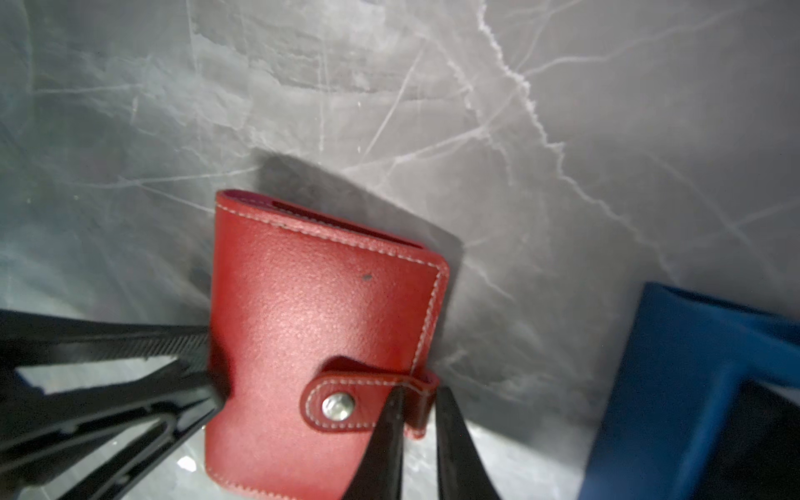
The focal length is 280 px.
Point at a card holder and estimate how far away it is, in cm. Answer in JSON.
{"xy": [329, 290], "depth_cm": 8.6}
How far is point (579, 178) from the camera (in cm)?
7.5
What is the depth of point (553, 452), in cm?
9.1
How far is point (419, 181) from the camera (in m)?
0.09
